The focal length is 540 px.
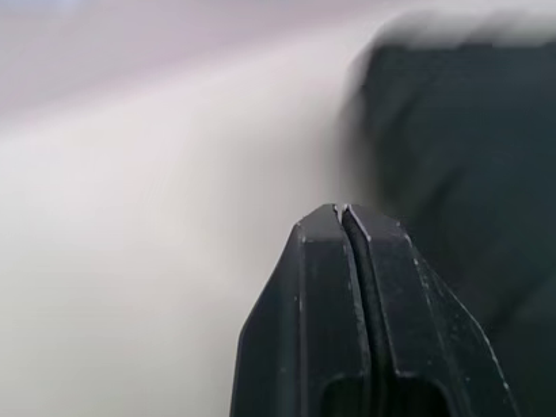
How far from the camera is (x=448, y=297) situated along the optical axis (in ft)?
0.225

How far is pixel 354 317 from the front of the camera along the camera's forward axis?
0.065 metres

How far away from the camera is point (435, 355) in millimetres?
61

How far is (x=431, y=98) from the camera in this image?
0.210 meters

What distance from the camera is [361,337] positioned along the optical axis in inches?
2.48

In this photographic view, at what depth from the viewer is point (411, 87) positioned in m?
0.218

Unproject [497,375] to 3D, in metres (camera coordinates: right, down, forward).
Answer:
(0.025, 0.019, 0.061)

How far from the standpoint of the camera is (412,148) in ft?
0.634

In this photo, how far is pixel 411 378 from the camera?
59mm

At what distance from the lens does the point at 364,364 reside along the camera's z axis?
6.0 cm
